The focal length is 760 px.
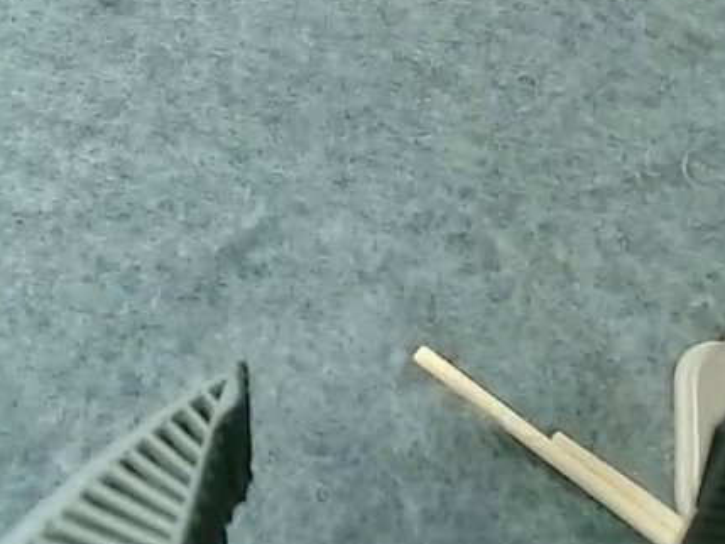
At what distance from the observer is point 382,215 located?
0.789 feet

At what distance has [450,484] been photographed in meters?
0.207

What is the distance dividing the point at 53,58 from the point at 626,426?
21.5 cm

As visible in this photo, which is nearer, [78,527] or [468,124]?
[78,527]

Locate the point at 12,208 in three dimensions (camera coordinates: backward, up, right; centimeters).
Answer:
(-22.4, 1.9, -10.4)

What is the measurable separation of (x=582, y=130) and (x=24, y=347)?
0.194 meters

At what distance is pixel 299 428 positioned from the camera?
20.8 centimetres

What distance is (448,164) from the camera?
0.833 feet

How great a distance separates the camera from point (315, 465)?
8.03 inches

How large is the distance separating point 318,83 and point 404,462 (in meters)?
0.131

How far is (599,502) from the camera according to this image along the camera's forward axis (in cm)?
21.1

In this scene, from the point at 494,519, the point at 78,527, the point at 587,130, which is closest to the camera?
the point at 78,527

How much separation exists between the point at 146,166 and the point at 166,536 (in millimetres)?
167

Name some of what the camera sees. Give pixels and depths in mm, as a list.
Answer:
- chopsticks (539, 446): 213 mm

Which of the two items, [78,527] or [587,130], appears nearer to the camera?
[78,527]

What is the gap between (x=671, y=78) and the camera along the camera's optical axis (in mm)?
287

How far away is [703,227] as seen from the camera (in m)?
0.259

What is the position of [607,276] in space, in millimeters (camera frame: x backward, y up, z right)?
(-245, -1, 77)
